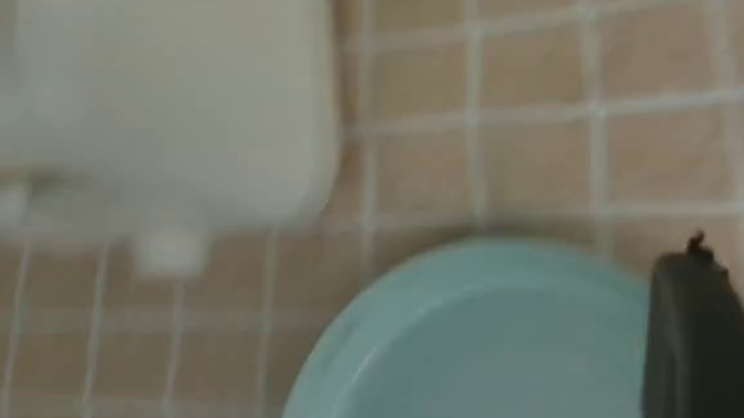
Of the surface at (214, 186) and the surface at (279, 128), the surface at (279, 128) is lower.
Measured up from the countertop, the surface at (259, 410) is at 0 centimetres.
